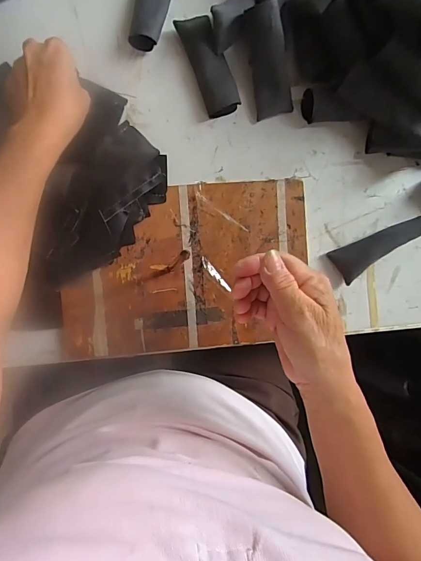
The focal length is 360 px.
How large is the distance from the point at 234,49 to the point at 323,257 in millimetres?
254

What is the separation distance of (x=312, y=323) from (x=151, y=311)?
183mm

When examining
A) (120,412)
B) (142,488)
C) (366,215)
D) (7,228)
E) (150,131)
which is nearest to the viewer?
(142,488)

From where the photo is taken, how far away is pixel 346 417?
28.3 cm

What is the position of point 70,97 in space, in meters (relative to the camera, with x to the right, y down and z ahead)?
(-0.128, -0.166, 0.313)

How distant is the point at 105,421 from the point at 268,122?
36.2cm

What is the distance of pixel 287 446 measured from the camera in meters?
0.42

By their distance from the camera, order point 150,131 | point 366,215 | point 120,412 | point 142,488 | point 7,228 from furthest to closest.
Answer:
point 366,215 → point 150,131 → point 120,412 → point 7,228 → point 142,488

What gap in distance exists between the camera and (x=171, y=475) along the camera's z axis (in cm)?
25.6

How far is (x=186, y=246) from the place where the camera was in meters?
0.40

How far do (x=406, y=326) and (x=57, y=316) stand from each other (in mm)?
398

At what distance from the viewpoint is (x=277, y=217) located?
1.345ft

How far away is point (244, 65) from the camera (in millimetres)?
399

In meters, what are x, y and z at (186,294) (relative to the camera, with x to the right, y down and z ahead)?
(-0.030, 0.013, 0.397)

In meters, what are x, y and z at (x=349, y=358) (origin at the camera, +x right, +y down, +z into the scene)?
(0.102, 0.057, 0.286)

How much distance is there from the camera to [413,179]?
0.45 m

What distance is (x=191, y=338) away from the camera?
400 millimetres

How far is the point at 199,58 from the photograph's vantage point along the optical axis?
0.38 m

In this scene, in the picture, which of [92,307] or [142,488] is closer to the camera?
[142,488]

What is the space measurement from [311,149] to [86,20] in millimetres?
285

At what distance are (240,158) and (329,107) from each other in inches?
4.11

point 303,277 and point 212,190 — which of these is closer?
point 303,277

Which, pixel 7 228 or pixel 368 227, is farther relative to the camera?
pixel 368 227
